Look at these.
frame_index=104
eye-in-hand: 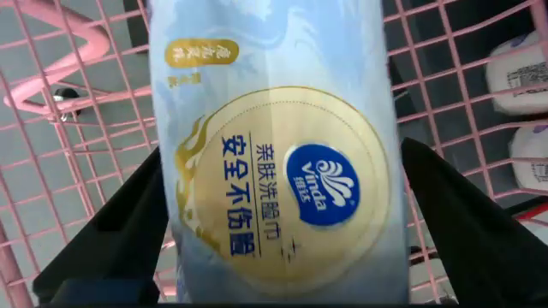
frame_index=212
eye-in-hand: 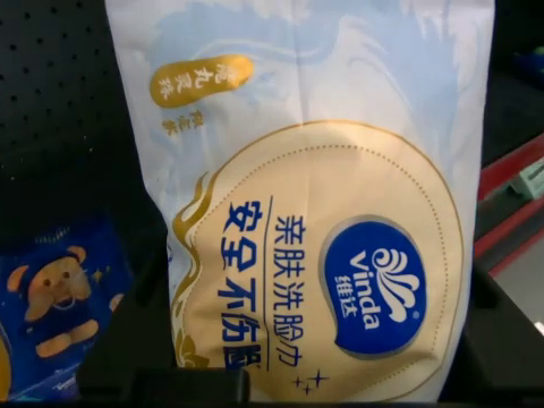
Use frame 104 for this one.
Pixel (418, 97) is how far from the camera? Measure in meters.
0.285 m
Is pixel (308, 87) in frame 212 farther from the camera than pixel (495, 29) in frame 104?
no
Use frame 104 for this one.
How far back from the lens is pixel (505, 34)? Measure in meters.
0.269 m
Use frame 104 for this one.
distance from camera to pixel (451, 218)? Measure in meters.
0.088 m
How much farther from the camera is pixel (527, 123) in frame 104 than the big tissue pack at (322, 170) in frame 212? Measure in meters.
0.166 m
